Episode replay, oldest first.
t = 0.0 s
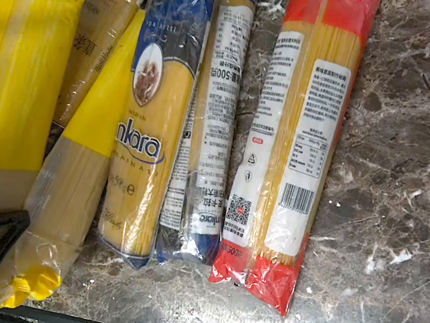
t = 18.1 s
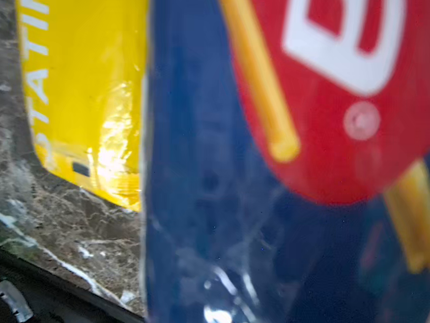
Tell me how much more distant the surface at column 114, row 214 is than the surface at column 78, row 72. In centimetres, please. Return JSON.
{"estimate_cm": 6.1}
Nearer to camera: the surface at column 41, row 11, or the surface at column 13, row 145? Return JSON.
{"estimate": "surface at column 41, row 11"}
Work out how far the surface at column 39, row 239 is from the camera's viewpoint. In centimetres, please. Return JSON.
{"estimate_cm": 28.2}
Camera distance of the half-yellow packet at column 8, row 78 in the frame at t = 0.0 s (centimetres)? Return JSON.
{"estimate_cm": 33.1}
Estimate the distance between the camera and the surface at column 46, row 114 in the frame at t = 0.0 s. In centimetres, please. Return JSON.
{"estimate_cm": 35.6}
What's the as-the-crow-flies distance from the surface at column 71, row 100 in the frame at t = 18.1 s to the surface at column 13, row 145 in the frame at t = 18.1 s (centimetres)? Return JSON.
{"estimate_cm": 11.0}
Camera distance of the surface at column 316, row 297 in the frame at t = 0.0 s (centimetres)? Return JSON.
{"estimate_cm": 30.6}
